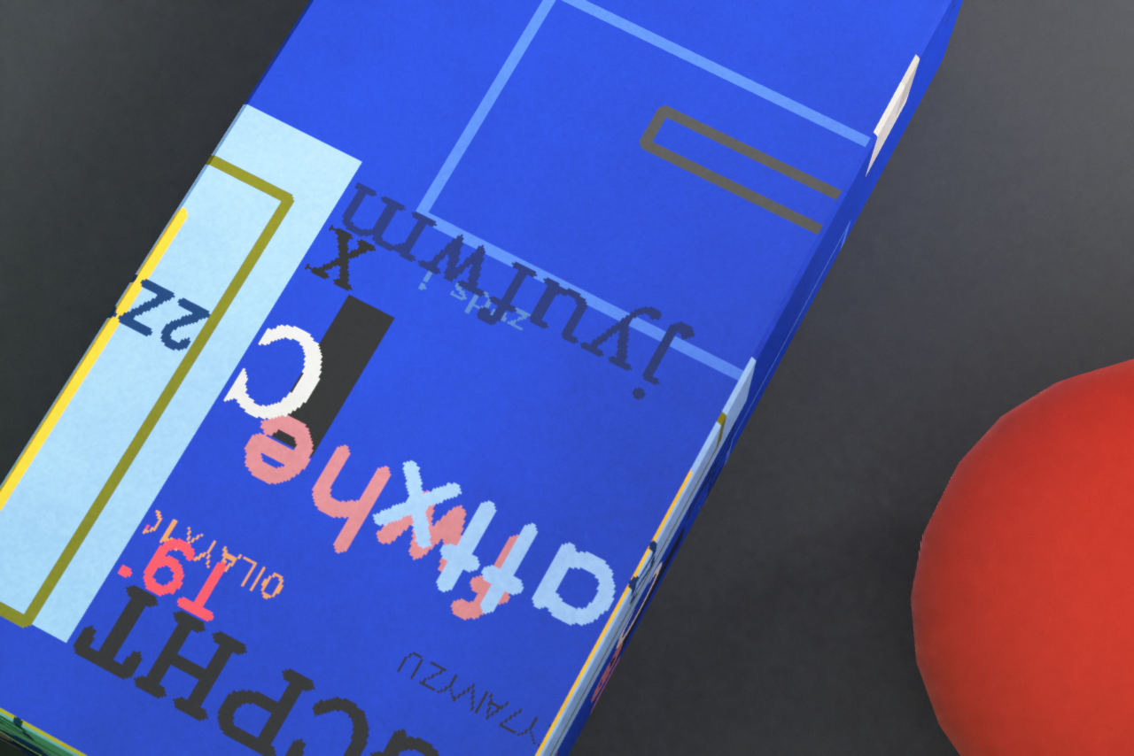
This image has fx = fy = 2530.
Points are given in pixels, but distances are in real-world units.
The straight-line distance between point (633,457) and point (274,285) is 6 cm.
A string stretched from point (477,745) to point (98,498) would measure 7 cm.
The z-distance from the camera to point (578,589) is 36 cm.
